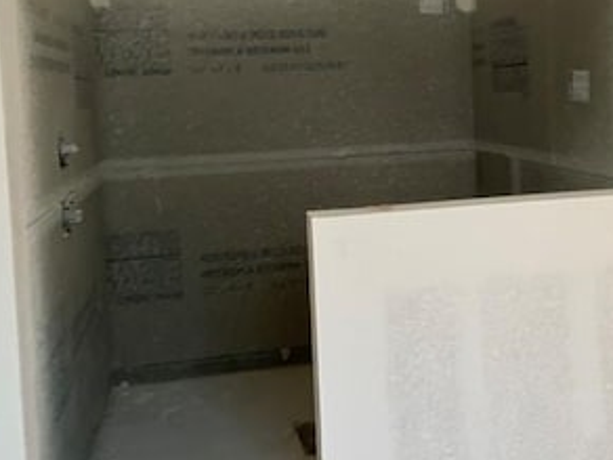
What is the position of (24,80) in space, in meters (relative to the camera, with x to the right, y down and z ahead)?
(-0.84, -0.46, 2.30)

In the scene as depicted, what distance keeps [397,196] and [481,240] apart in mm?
1870

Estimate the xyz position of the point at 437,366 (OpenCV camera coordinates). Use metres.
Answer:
(0.41, 0.41, 2.34)

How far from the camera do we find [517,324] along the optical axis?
2.37 m

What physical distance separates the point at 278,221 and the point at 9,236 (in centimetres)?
206

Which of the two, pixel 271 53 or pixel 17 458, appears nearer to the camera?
pixel 17 458

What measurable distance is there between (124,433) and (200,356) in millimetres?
739

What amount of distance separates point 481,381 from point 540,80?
1495mm

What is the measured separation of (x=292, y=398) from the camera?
3785 mm

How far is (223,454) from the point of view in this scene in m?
3.24

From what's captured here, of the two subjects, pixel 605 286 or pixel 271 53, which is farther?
pixel 271 53

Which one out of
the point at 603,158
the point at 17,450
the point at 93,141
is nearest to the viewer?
the point at 17,450

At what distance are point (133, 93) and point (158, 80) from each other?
0.46 ft

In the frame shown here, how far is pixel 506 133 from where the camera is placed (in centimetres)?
367

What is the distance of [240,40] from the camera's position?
3.87 meters

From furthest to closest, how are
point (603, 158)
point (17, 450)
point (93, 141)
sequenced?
point (93, 141) → point (603, 158) → point (17, 450)

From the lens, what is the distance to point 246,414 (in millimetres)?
3629

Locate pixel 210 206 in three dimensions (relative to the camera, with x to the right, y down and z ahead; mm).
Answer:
(-492, -135, 4020)

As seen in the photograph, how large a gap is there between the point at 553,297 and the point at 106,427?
2162mm

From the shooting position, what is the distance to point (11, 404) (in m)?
2.22

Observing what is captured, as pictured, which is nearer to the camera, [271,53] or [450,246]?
[450,246]

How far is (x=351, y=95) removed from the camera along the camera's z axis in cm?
401

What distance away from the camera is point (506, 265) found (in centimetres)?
233
